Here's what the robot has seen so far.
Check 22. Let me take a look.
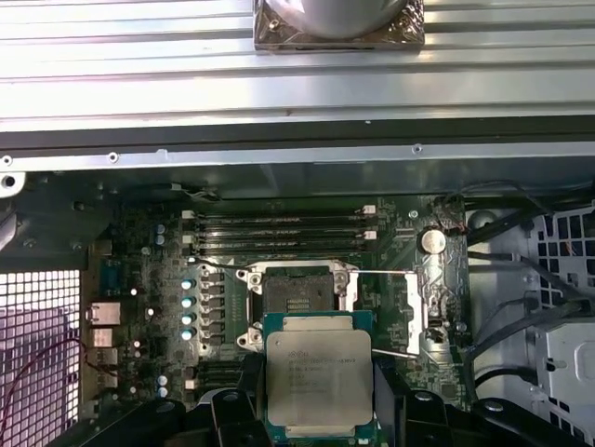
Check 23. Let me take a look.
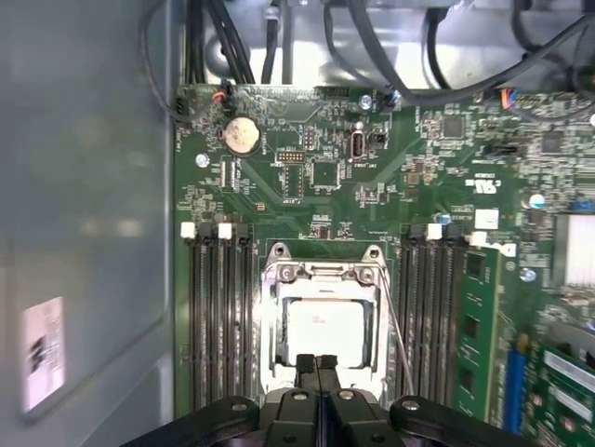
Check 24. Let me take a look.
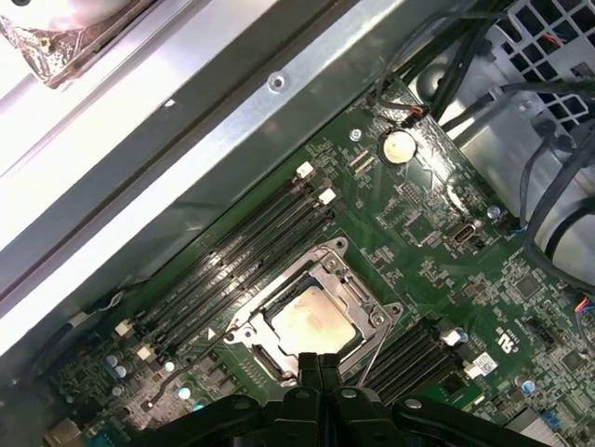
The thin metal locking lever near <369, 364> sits 9.4 in from the camera.
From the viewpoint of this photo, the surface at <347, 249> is 9.4 in away.
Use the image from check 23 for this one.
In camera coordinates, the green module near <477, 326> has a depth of 7.8 in.
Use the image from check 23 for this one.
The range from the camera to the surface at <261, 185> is 8.6 in.
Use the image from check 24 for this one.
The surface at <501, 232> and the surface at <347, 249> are 3.9 in apart.
